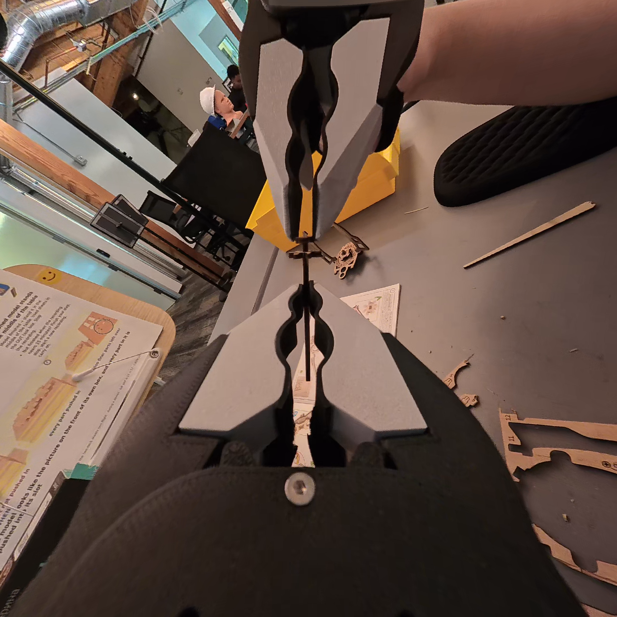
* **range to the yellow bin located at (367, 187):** 16.4 inches
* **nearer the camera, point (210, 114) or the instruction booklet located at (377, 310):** the instruction booklet located at (377, 310)
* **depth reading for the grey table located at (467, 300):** 9.9 inches
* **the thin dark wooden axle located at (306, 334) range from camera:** 5.9 inches
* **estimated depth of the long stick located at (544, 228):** 9.2 inches
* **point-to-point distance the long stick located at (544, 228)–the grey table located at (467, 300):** 3.5 inches
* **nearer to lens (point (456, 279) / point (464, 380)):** point (464, 380)
